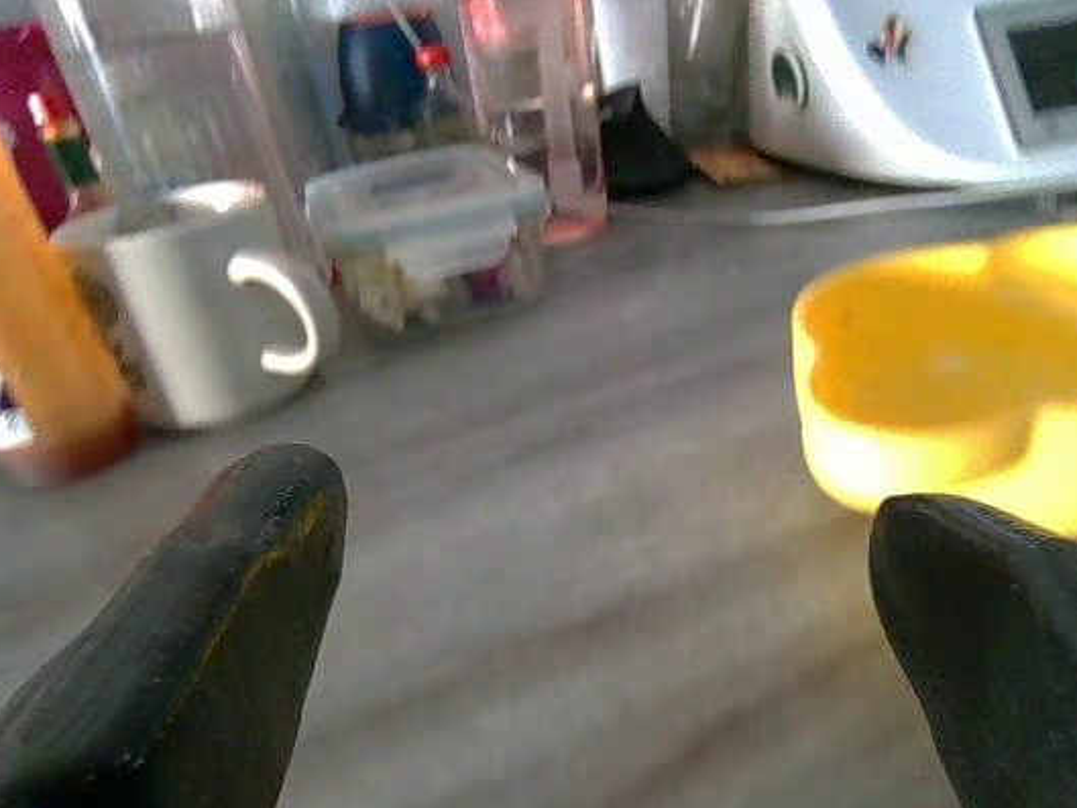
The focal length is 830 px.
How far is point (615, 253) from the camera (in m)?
0.47
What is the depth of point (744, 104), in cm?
62.0
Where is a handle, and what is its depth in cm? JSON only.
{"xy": [261, 269], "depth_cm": 31.3}
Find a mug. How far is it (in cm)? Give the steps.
Pixel: (216, 322)
Edge pixels: (111, 342), (285, 254)
Apparent span = √((285 − 111)² + (342 − 254)²) = 195 px
Real span ≈ 7.7 cm
Distance from the camera = focal length × real span / apparent span = 830 × 7.7 / 195 = 32.8 cm
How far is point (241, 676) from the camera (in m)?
0.07
